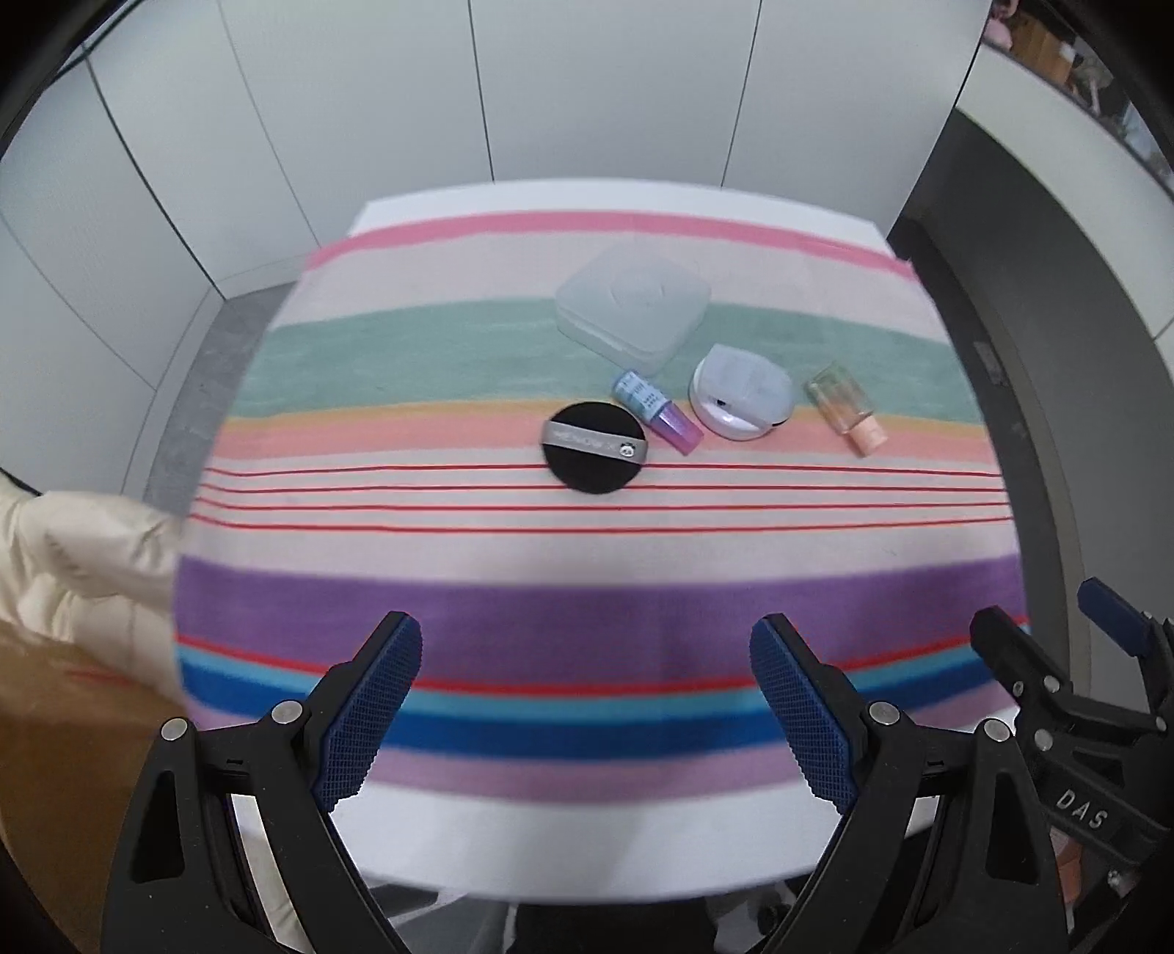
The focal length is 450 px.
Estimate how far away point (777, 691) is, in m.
0.093
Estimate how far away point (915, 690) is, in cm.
19.5
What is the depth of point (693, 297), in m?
0.259
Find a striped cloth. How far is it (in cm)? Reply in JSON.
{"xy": [376, 475], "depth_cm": 24.1}
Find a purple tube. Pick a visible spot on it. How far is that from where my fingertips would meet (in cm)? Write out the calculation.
Where the fingertips would meet: pixel (582, 614), depth ≈ 13.1 cm
Purple tube: pixel (633, 392), depth ≈ 24.3 cm
Ahead = object depth - fingertip depth = 24.3 - 13.1 = 11.2 cm
Right of the fingertips ≈ 2.8 cm
Down from the fingertips ≈ -9.2 cm
Total distance = √(ahead² + right² + down²) = √(11.2² + 2.8² + (-9.2)²) = 14.8 cm
